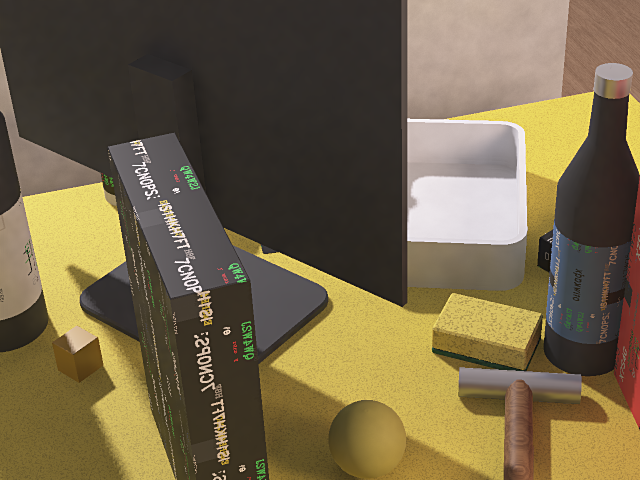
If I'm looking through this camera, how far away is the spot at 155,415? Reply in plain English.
43.7in.
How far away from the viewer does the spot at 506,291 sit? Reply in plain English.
The spot at 506,291 sits about 49.7in away.
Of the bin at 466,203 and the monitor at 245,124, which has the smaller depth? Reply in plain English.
Closer: the monitor
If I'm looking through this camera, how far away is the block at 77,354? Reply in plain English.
That's 45.6in.
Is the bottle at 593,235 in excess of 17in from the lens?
yes
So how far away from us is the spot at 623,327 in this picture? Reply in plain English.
About 43.7in.
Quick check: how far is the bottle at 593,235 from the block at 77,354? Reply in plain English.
roughly 19.2in
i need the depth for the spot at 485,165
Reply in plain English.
I'd estimate 57.1in.
